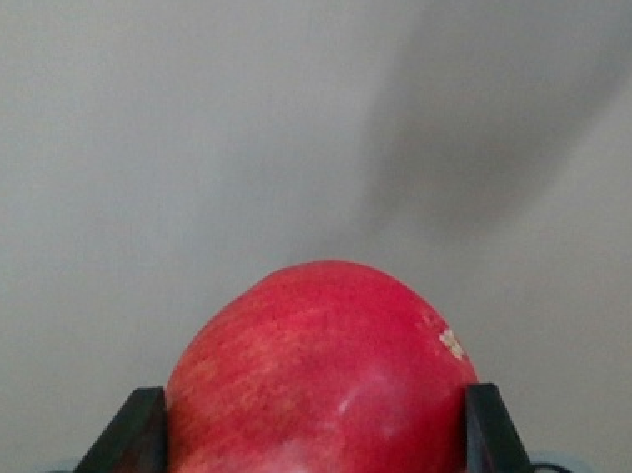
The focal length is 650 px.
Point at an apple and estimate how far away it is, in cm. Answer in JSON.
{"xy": [314, 398], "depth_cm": 12.7}
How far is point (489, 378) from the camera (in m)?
0.30
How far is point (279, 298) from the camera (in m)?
0.14
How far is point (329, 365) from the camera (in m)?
0.13
